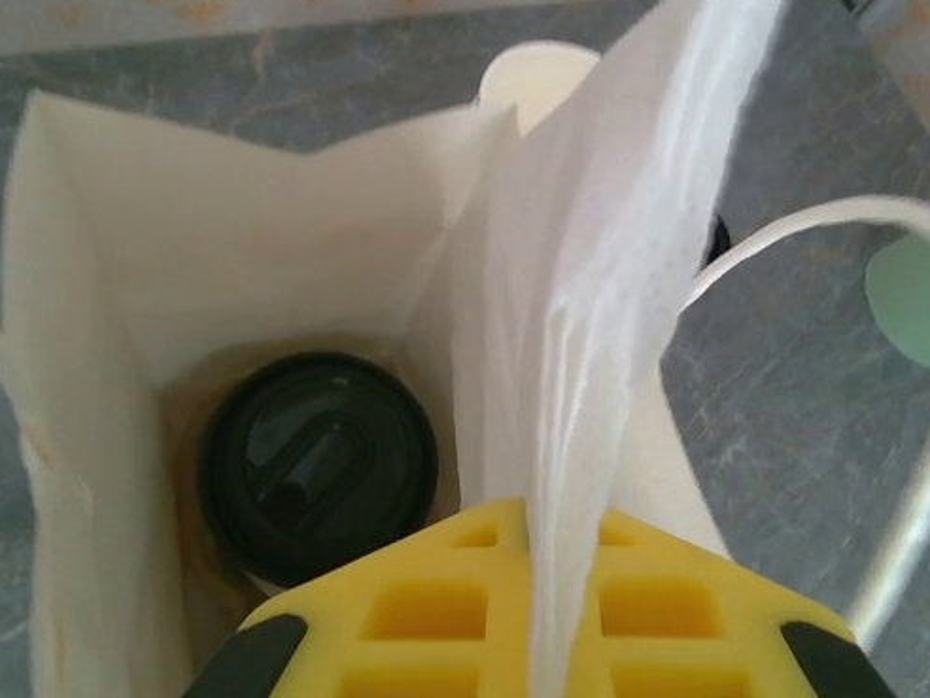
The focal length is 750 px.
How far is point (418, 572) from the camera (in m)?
0.07
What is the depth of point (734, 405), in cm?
48.9
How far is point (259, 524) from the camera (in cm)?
26.0
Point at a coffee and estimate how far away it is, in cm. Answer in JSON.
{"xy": [316, 464], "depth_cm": 27.5}
